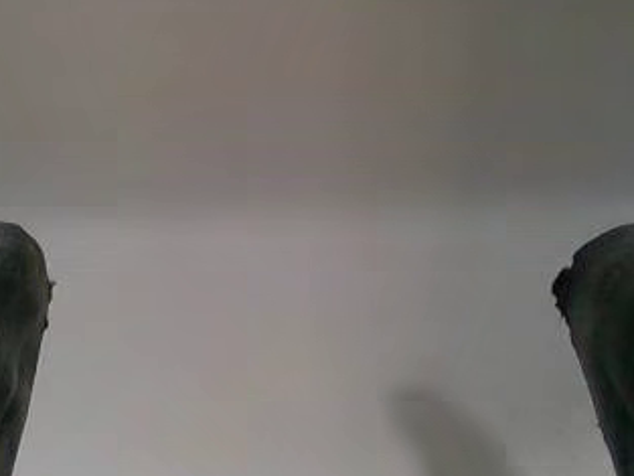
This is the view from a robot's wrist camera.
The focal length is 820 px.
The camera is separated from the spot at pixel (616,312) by 91 millimetres.
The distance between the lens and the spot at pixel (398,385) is 219 millimetres.
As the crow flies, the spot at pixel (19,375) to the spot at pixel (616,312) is 66 millimetres.
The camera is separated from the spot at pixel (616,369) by 91 millimetres.
